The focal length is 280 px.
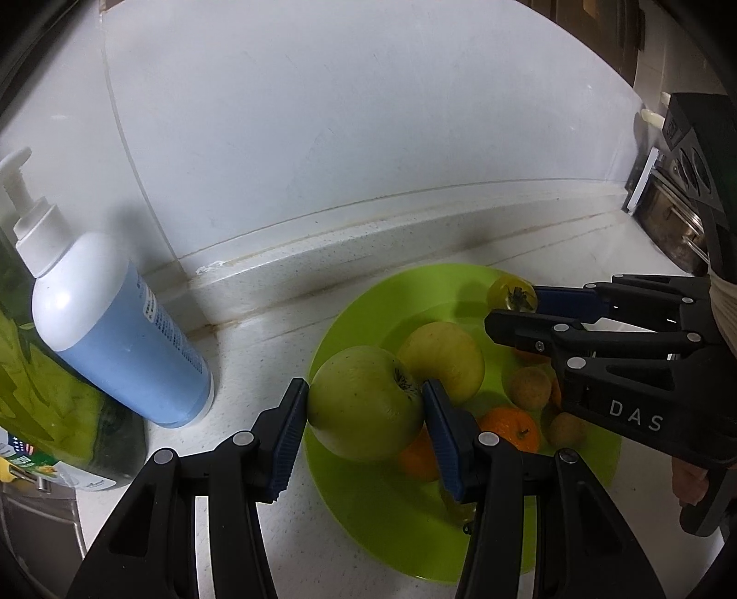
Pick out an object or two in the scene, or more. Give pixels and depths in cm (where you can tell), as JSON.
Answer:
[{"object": "low speckled ledge", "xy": [323, 267], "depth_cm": 21.3}, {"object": "white speckled counter", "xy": [258, 373], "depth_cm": 18.4}, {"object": "lime-green plate", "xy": [369, 521], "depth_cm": 11.3}, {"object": "green apple", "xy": [364, 403], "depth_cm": 9.4}, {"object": "plain white wall", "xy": [346, 115], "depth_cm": 14.3}, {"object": "metal fixture", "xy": [668, 221]}]

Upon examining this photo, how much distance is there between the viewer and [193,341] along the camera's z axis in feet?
0.651

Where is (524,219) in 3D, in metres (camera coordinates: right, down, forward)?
(0.180, -0.106, 0.271)

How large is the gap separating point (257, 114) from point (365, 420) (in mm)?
162

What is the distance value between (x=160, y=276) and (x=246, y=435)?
15.8cm

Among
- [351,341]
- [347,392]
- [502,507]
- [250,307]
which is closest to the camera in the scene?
[502,507]

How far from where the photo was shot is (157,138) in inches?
3.99

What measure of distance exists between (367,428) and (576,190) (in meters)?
0.402

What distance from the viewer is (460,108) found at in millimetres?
161

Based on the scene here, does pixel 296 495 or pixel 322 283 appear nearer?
pixel 296 495

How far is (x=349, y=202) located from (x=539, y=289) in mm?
141

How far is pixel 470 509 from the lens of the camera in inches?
4.08

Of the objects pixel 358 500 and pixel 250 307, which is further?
pixel 250 307

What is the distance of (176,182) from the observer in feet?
0.417

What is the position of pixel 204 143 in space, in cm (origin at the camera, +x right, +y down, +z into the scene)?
(-9.0, -9.5, 11.9)

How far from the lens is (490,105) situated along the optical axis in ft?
0.540

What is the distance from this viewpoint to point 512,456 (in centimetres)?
6.2

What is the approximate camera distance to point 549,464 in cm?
6.1
